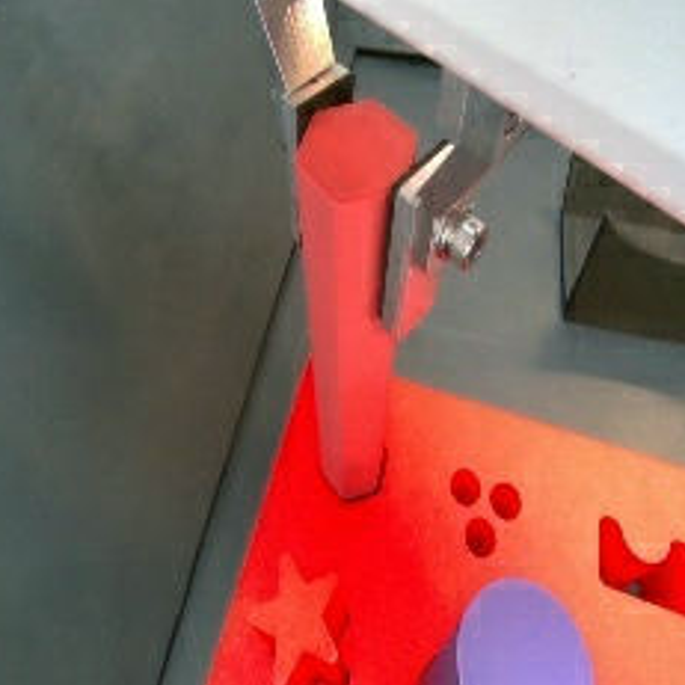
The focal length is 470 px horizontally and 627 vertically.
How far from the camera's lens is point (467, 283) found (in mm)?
359

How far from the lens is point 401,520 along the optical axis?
231mm

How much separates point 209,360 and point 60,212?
0.105m

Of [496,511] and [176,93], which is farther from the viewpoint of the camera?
[176,93]

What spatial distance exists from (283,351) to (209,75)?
162 millimetres

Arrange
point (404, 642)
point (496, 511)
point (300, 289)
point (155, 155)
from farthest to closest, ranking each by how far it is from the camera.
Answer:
point (300, 289), point (155, 155), point (496, 511), point (404, 642)

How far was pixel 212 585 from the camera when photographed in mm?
267

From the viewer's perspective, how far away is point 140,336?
0.269m

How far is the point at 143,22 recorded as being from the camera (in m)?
0.309

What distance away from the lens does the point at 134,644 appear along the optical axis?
0.236 m

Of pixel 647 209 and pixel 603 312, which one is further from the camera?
pixel 647 209

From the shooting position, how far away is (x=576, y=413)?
30.8 cm

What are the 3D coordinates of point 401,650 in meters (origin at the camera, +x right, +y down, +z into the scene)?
(0.027, 0.104, 0.206)

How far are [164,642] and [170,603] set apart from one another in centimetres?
1.5

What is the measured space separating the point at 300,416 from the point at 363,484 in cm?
5.2

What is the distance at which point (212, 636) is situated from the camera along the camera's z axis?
25.5 cm

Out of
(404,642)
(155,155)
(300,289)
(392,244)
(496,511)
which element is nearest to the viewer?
(392,244)

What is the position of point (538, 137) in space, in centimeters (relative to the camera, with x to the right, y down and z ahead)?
(17.9, -14.0, 43.0)

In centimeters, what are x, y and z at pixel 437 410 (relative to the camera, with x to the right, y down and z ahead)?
(5.2, 2.8, 25.7)

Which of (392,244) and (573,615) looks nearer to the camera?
(392,244)

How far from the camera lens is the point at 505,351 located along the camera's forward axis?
33.1cm

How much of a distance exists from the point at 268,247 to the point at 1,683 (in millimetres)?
247

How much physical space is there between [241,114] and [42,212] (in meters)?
0.162
